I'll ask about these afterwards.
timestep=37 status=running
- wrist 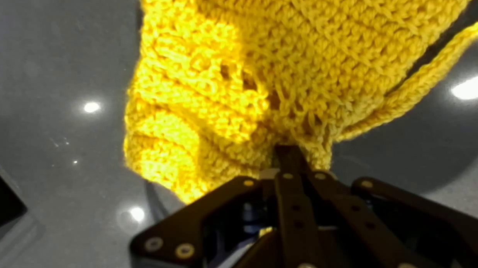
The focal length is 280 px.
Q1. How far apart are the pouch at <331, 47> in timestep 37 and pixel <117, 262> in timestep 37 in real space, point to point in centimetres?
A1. roughly 13.9cm

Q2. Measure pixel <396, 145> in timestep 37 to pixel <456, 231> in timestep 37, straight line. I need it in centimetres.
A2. roughly 9.3cm

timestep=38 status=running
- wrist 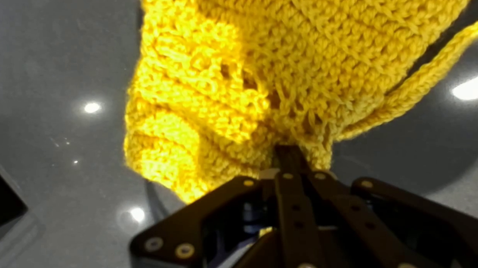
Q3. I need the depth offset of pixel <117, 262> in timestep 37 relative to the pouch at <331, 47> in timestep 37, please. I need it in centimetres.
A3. roughly -7.5cm

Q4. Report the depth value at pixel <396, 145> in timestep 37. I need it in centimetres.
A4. roughly 17.9cm

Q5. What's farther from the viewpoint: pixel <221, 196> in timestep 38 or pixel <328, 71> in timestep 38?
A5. pixel <328, 71> in timestep 38

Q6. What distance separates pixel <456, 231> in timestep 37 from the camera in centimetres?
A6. roughly 9.3cm

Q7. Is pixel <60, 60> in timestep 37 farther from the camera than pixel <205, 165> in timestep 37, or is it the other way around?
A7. pixel <60, 60> in timestep 37

